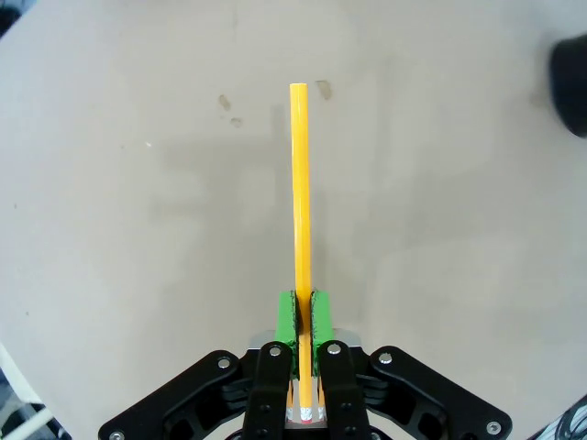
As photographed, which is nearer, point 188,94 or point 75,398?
point 188,94

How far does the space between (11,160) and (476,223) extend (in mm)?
340

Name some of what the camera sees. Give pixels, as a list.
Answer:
- pencil (300, 210)

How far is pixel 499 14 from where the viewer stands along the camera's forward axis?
6.41 inches

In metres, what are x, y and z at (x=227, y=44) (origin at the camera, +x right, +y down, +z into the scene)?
(-0.039, -0.106, 0.173)

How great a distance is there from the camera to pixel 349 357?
0.099 meters

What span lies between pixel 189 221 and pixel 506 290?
0.730 ft

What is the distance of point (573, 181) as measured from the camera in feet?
0.612

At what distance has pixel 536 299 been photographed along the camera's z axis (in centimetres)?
20.5

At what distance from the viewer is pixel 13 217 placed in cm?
19.6

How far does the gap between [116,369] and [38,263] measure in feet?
0.338

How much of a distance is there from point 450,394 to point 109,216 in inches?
8.22

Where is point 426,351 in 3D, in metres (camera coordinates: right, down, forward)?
(0.095, 0.090, 0.212)

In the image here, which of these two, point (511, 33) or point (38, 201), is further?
point (38, 201)

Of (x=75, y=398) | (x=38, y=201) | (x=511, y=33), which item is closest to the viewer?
(x=511, y=33)

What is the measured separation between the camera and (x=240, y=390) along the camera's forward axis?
0.098 metres

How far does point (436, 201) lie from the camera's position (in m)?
0.191

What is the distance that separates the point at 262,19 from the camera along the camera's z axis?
169mm
